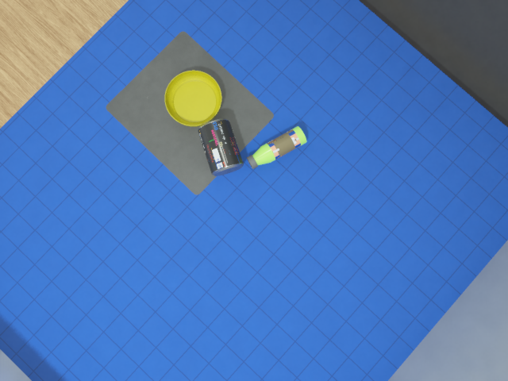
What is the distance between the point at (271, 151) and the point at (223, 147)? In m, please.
0.109
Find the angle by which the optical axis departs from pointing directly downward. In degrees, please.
5
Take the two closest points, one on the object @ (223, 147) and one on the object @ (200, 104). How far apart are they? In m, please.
0.010
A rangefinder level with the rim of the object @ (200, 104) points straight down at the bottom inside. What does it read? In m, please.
0.026
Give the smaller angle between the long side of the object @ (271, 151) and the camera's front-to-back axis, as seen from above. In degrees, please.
60
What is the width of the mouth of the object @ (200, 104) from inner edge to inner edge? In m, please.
0.125
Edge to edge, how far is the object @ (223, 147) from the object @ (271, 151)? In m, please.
0.012
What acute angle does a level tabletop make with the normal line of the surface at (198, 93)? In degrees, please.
90
